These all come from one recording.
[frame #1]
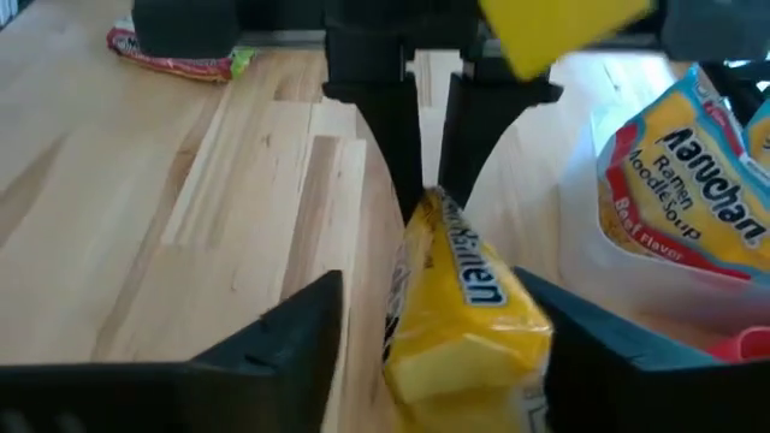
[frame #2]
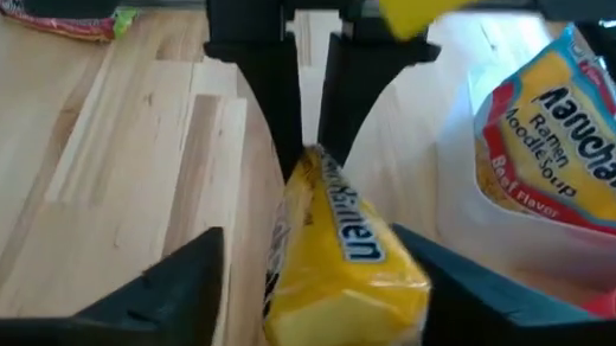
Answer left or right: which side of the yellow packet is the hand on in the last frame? left
